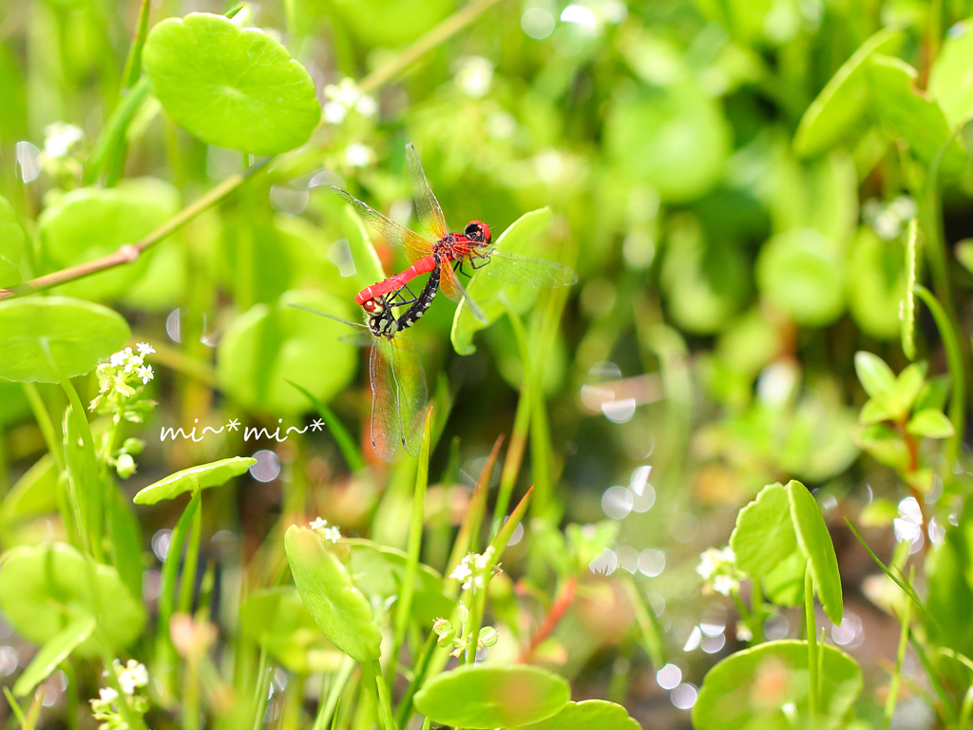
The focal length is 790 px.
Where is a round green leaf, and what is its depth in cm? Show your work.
Position in the image: (230, 85)
Edges: (146, 40), (314, 129)
Size in pixels = √((314 - 146)² + (129 - 40)²) = 190 px
True size ≈ 2.1 cm
Distance = focal length · true size / size in pixels = 790 · 2.1 / 190 = 8.7 cm
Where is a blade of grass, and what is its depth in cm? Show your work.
Position in the image: (411, 548)
Edges: (391, 684), (431, 408)
Size in pixels = √((431 - 391)² + (684 - 408)²) = 279 px
True size ≈ 2.9 cm
Distance = focal length · true size / size in pixels = 790 · 2.9 / 279 = 8.2 cm
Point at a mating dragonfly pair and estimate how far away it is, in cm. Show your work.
Position in the image: (397, 295)
Edges: (373, 447), (470, 221)
Size in pixels = √((470 - 373)² + (447 - 221)²) = 246 px
True size ≈ 2.9 cm
Distance = focal length · true size / size in pixels = 790 · 2.9 / 246 = 9.3 cm
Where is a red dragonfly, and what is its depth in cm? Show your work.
Position in the image: (448, 249)
Edges: (332, 189), (569, 284)
Size in pixels = √((569 - 332)² + (284 - 189)²) = 255 px
True size ≈ 3.0 cm
Distance = focal length · true size / size in pixels = 790 · 3.0 / 255 = 9.3 cm
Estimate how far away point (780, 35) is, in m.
0.13
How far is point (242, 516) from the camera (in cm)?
13.0
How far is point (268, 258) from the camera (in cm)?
12.1
